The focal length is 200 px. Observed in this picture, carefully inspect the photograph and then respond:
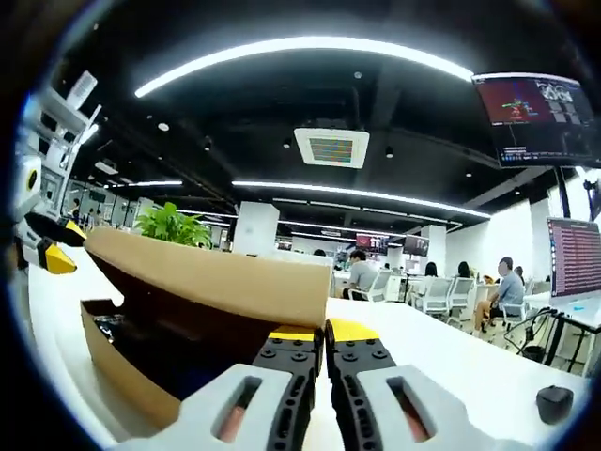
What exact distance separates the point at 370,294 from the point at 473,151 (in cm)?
282.7

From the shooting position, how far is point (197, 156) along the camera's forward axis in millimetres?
3224

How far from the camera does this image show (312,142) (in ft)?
8.184

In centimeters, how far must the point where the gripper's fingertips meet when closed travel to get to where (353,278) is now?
282.4

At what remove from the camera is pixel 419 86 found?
1542 millimetres

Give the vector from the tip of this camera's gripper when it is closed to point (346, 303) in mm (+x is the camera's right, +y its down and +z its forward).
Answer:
(154, 336, 863)

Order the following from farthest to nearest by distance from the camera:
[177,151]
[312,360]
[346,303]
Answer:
[177,151], [346,303], [312,360]

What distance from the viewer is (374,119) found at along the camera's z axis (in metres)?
2.225

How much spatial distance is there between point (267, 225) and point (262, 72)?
3.899 m

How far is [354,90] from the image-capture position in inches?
71.00

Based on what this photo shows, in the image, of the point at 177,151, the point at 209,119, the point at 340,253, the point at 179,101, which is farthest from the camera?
the point at 340,253

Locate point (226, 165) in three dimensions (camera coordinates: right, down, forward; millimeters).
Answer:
(-1814, -1294, 3584)

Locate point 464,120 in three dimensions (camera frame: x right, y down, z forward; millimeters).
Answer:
(1974, -1444, 1760)

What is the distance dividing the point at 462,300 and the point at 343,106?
363.0 cm

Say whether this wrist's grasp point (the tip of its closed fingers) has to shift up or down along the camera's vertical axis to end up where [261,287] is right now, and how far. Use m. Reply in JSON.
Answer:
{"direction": "up", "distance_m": 0.022}

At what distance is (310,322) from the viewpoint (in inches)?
3.80

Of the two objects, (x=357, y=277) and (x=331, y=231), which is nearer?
(x=357, y=277)

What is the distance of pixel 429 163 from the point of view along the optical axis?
2878mm

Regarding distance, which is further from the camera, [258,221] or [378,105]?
[258,221]

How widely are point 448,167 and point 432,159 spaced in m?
0.439

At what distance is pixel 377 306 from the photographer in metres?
0.929

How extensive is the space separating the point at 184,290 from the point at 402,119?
2.765 m

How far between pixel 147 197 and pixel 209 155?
3.725 m

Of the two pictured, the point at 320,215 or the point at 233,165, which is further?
the point at 320,215

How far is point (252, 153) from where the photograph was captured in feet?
10.422

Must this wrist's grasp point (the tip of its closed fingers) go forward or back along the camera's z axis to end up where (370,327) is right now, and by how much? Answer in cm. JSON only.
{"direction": "forward", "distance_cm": 45.5}

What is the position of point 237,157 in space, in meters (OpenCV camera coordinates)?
(-1.460, -1.335, 3.284)
